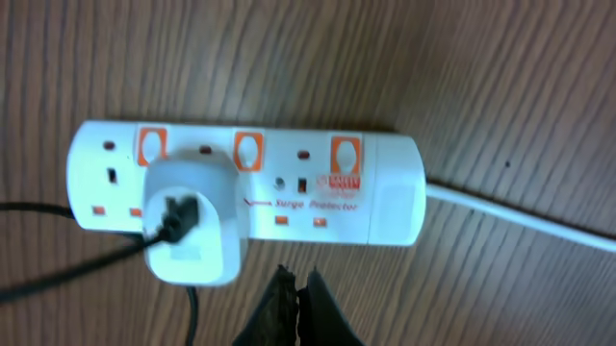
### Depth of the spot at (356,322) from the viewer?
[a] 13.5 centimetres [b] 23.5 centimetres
b

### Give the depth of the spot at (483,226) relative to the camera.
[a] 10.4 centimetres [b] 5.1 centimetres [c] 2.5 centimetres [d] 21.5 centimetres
d

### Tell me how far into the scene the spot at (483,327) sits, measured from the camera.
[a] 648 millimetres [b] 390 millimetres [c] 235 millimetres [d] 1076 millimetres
c

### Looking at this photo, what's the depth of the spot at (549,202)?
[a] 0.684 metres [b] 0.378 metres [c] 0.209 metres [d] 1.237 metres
c

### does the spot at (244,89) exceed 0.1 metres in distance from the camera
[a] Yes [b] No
a

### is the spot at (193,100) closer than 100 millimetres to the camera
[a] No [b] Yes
a

